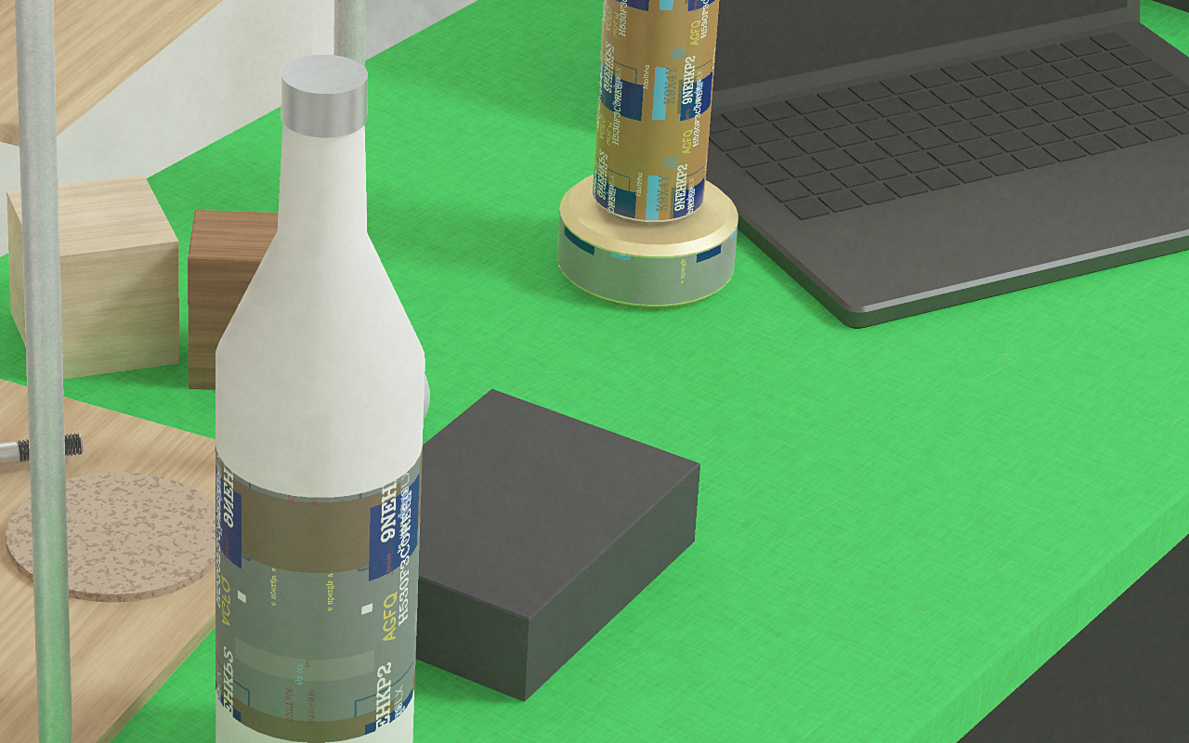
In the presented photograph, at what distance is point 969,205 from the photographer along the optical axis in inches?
73.07

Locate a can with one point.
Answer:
(646, 252)

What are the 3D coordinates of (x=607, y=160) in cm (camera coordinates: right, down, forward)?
(0.6, -9.9, 176.4)

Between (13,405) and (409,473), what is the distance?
0.35 metres

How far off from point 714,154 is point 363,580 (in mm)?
559

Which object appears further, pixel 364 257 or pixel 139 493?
pixel 139 493

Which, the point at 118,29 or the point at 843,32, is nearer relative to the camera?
the point at 118,29

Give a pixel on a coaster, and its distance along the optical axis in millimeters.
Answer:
(126, 537), 1574 millimeters

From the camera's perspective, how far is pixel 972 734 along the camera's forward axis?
239.7 centimetres

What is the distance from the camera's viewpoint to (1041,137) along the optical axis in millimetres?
1919

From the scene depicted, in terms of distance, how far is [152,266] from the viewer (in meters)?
1.68

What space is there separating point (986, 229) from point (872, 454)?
0.658 feet

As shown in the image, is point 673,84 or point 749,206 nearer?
point 673,84

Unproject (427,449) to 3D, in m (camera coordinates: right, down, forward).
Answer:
(-0.070, 0.033, 1.588)

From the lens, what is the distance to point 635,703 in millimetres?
1512

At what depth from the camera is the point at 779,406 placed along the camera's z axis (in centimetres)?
171.0

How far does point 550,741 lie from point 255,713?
0.13 metres

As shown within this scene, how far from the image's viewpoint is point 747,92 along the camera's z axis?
1.94 m

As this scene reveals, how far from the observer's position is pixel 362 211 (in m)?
1.33
